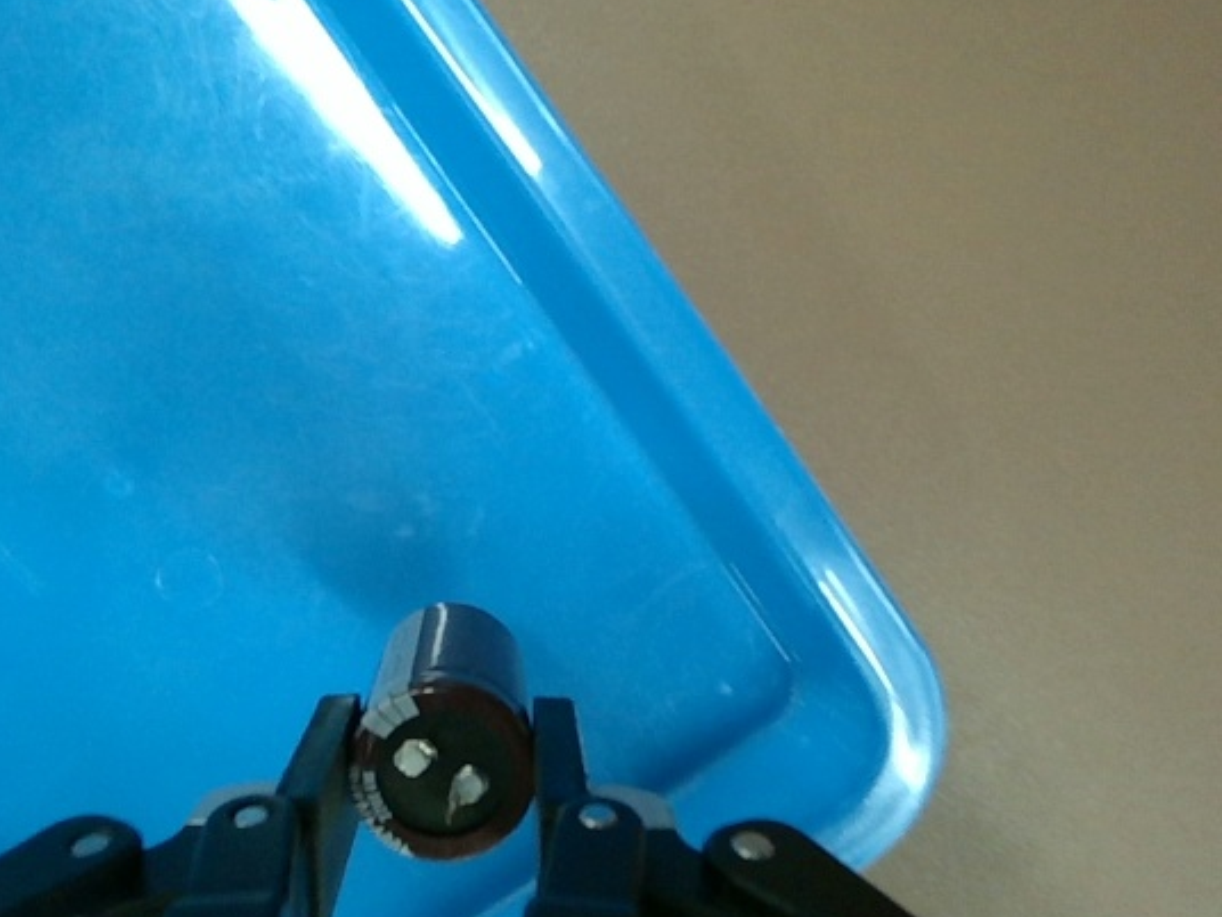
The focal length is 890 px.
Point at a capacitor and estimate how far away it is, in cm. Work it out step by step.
Position in the image: (443, 726)
Edge pixels: (356, 732), (532, 732)
Size in pixels = 532 - 356 = 176 px
True size ~ 2.8 cm
Depth = focal length * true size / size in pixels = 890 * 2.8 / 176 = 14.2 cm
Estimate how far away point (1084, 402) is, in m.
0.21
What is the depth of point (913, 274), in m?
0.21
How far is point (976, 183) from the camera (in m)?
0.20
